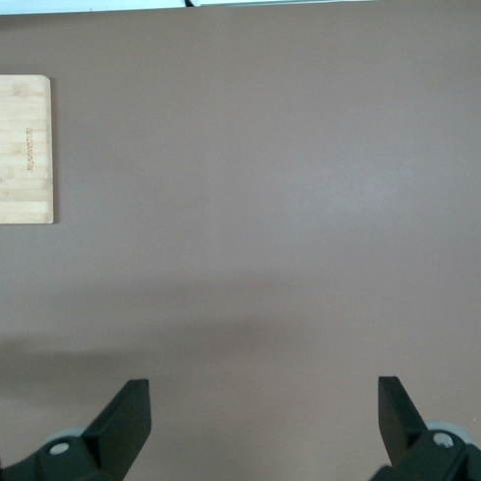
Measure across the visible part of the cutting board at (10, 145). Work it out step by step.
Real size ≈ 23.7 cm
Edge pixels: (10, 75), (10, 222)
Size in pixels = 222 - 75 = 147 px
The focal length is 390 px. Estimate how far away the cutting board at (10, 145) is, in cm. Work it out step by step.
Distance from the camera = focal length * real size / size in pixels = 390 * 23.7 / 147 = 62.9 cm
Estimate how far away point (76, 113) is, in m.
0.634
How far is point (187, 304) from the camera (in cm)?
64.6
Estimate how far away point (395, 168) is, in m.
0.633
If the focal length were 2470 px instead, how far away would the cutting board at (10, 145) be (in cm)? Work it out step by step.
Distance from the camera = focal length * real size / size in pixels = 2470 * 23.7 / 147 = 398.2 cm
